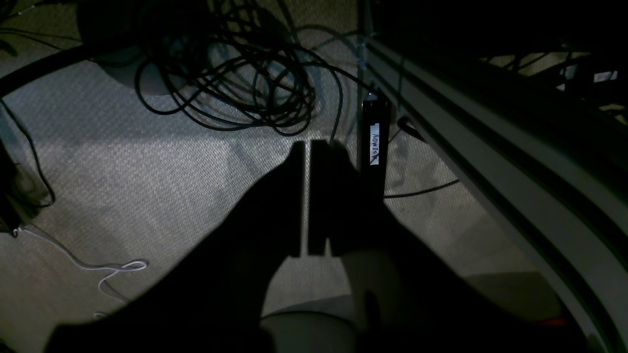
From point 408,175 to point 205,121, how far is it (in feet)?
1.744

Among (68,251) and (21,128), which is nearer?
(21,128)

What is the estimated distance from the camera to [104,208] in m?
0.740

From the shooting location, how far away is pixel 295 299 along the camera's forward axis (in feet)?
3.339

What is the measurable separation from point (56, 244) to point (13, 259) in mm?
188

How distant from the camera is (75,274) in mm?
889

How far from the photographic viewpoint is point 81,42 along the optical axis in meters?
0.500

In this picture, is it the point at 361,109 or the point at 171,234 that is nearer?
the point at 361,109

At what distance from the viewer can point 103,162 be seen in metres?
0.659

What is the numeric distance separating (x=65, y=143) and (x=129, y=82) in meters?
0.285

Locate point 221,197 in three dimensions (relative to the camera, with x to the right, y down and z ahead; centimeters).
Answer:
(-26.9, 5.0, 73.4)

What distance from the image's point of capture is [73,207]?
2.407 ft

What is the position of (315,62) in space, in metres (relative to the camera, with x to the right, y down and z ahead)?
(-0.007, -0.237, 0.538)

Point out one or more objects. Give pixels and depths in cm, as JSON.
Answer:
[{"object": "labelled black bar", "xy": [373, 147], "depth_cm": 58.2}]

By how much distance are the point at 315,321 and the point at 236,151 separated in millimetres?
786

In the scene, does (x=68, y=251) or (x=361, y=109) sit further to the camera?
(x=68, y=251)

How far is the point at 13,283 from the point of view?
35.53 inches

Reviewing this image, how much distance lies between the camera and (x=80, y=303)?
0.979m
